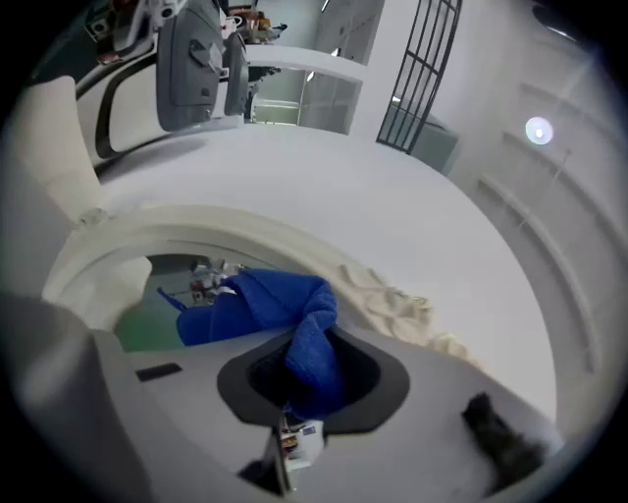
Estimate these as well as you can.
Question: How far away does the spot at pixel 203,224 sit from the point where this was shot (centimetres)? Number only.
Answer: 16.2

Question: How far away does the spot at pixel 340,382 sit from the point where this was shot (centimetres)? Number only.
Answer: 6.9

Question: How far away does the spot at pixel 336,366 sit from the point where this was shot (centimetres)? Number only.
Answer: 7.4

Question: How far away does the spot at pixel 371,271 sit from the point where this was shot (centimetres)? Number only.
Answer: 15.8

Question: How far away does the spot at pixel 375,289 sit from the point where this was shot (centimetres)? Number only.
Answer: 14.3

Question: How far away does the spot at pixel 179,237 sit from the point where this was shot (centimetres)? Number only.
Answer: 16.6

Question: Compute the norm of the vector from the spot at pixel 179,237 to the spot at pixel 340,382. Answer in centimetres. Number only.
Answer: 24.9

